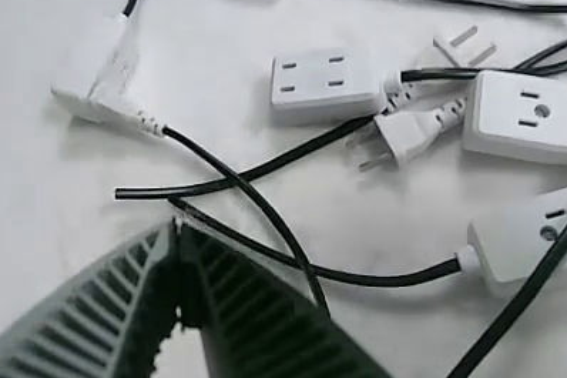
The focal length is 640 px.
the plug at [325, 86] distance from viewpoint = 279 millimetres
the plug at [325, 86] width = 32 millimetres
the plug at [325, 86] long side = 55 millimetres
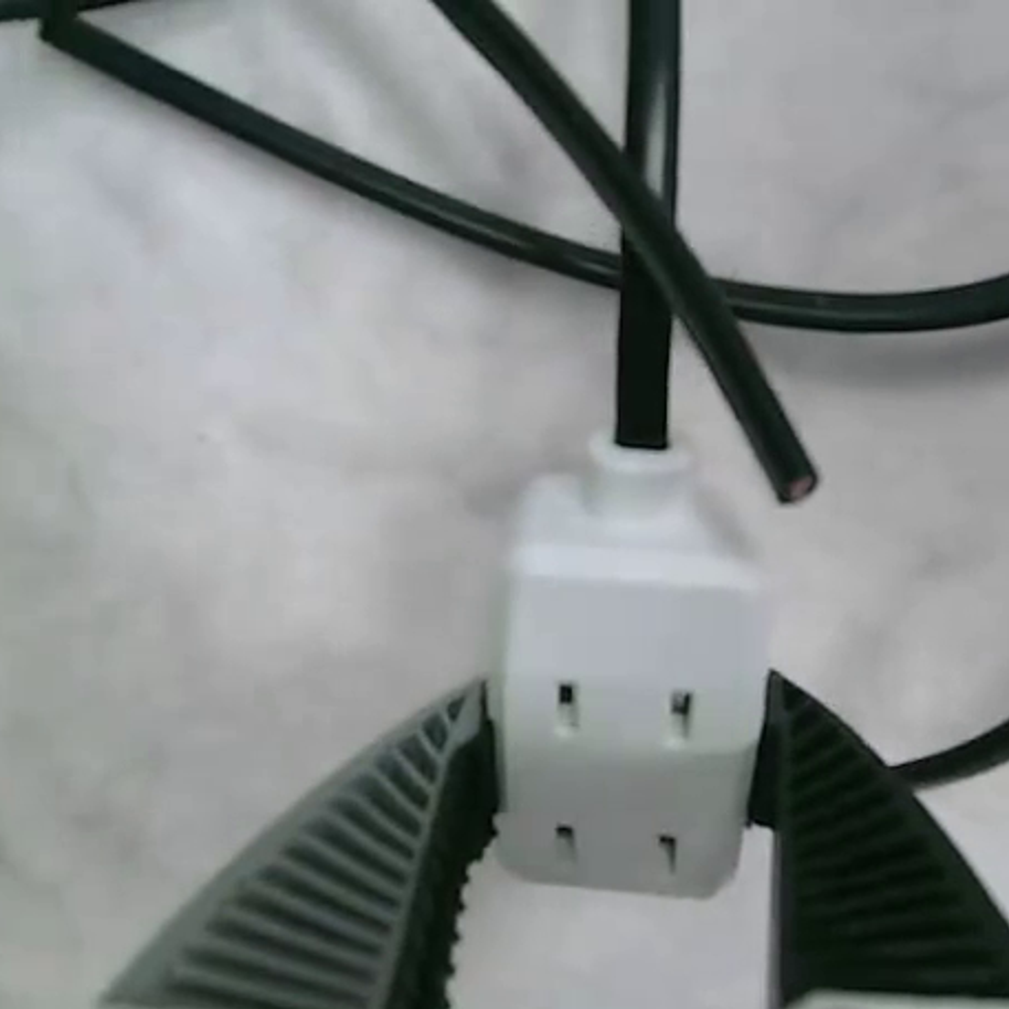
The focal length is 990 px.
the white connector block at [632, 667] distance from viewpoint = 103 millimetres
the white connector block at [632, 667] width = 27 millimetres
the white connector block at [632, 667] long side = 49 millimetres
